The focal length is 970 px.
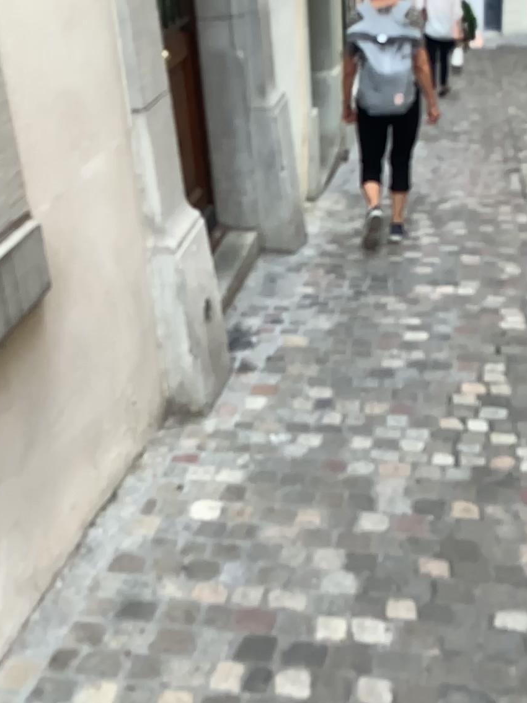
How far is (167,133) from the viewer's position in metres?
3.38

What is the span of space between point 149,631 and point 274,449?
98cm

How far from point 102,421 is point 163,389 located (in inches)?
20.9

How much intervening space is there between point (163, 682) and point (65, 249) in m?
1.14

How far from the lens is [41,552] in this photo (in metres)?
2.55

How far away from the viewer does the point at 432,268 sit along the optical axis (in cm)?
494

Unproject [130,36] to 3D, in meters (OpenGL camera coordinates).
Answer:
(-0.42, 1.00, -3.06)

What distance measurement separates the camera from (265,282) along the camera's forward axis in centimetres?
483

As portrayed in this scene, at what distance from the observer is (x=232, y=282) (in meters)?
4.85

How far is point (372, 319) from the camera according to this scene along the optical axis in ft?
14.1

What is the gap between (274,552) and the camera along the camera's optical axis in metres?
2.66

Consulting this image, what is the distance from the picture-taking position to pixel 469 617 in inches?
93.4

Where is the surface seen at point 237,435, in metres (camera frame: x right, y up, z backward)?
(-0.09, -0.29, -3.32)

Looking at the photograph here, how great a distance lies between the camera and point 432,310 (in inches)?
173

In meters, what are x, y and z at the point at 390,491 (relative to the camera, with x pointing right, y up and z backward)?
(0.38, -0.42, -2.93)
